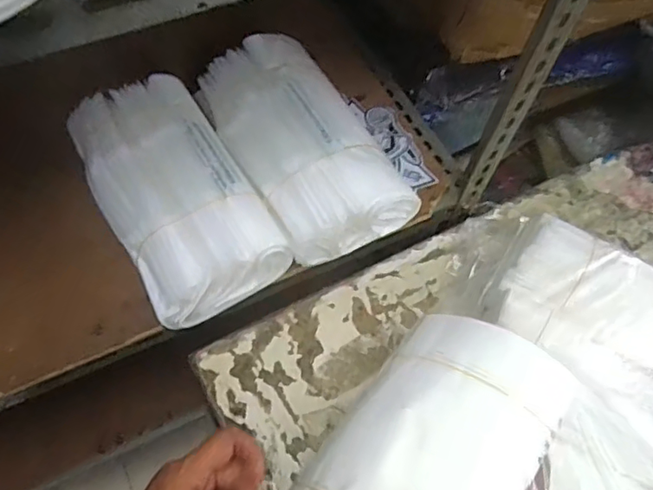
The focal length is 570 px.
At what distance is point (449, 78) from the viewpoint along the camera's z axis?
0.889 meters

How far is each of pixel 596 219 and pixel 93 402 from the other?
2.676ft

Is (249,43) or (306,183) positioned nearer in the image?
(306,183)

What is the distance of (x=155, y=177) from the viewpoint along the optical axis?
56.4 centimetres

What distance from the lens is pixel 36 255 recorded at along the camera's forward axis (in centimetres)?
61.3

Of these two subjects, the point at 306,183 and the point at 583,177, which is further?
the point at 583,177

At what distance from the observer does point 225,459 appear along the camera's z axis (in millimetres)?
381

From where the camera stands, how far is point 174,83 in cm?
62.6

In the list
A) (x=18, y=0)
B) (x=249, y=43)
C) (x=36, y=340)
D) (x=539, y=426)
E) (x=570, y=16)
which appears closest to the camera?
(x=18, y=0)

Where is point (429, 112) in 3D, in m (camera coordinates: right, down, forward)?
(0.168, -0.218, 0.941)

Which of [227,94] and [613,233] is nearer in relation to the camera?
[227,94]

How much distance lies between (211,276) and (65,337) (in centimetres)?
17.7

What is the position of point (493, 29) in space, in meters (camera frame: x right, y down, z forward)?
(0.197, -0.255, 0.680)

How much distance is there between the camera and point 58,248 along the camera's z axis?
2.005 ft

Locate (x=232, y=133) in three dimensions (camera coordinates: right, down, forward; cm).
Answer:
(-10.3, -12.2, 62.6)

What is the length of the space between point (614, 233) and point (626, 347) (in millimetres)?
234

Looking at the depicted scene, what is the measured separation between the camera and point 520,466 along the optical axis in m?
0.401

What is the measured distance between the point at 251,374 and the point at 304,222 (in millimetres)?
176

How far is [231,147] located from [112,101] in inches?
5.24

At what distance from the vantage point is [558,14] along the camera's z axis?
1.591ft

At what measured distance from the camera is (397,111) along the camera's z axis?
0.758 metres

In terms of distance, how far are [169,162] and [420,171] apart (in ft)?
0.987

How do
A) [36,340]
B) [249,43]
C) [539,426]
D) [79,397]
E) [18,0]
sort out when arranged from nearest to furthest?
1. [18,0]
2. [539,426]
3. [36,340]
4. [249,43]
5. [79,397]
